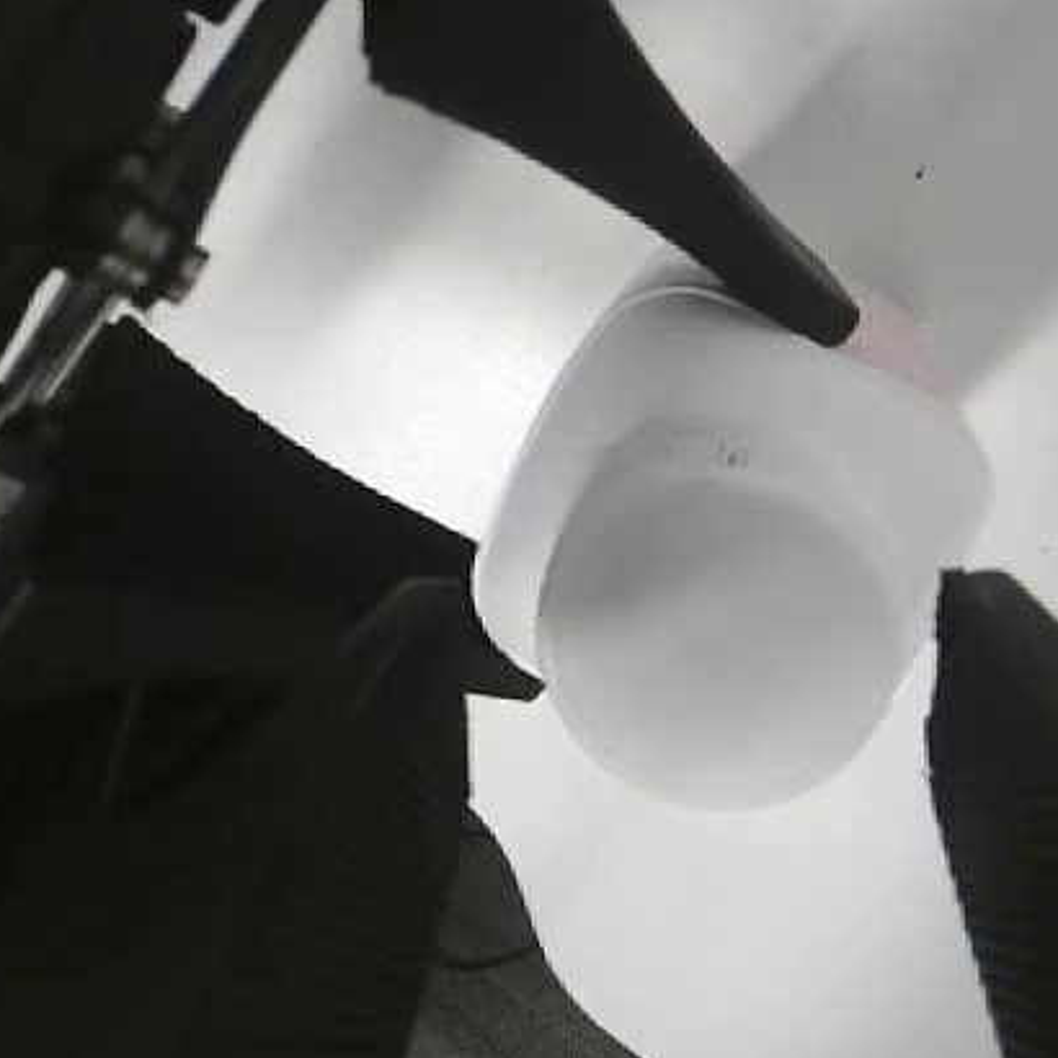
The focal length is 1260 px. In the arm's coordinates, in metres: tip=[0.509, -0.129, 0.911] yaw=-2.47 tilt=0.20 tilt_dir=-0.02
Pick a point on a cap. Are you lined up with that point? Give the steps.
Cap: pixel (721, 636)
Spot straight below the gripper: (714, 621)
Error right in the image: about 0.000 m
Error up in the image: about -0.001 m
Image right, in the arm's axes = (cos(yaw), sin(yaw)) = (cos(-2.47), sin(-2.47)) = (-0.783, -0.622)
Image up, in the arm's axes = (-sin(yaw), cos(yaw)) = (0.622, -0.783)
Move = error right * image right + error up * image up = 0.000 * (-0.783, -0.622) + (-0.001) * (0.622, -0.783) = (-0.001, 0.001) m
New position = tip + move = (0.509, -0.129) + (-0.001, 0.001) = (0.508, -0.128) m
Length of the move = sqrt((-0.001)^2 + 0.001^2) = 0.001 m
Lined up (within 0.02 m)? 0.001 < 0.02, so yes
